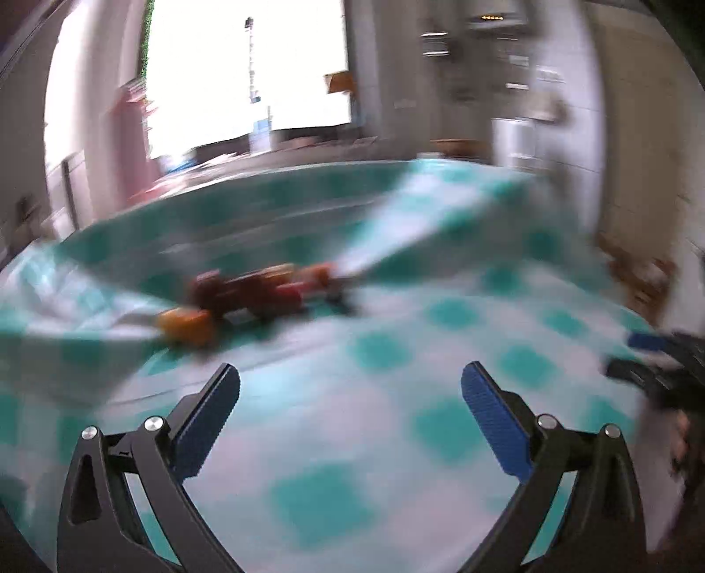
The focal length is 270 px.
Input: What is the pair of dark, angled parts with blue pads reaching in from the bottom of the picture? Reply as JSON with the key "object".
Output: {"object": "gripper fingers"}
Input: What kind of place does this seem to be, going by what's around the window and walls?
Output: It looks like an indoor room, possibly a kitchen, with a bright window and tiled walls.
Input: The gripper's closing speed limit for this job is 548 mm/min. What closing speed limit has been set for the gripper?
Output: The gripper's closing speed limit is 548 mm/min.
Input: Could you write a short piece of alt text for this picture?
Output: A blurry view past two gripper fingers of a small cluster of red and orange items in a room with a bright window.
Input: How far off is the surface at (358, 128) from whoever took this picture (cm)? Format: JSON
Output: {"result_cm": 115.2}
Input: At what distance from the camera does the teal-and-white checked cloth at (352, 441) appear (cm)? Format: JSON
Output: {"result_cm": 17.6}
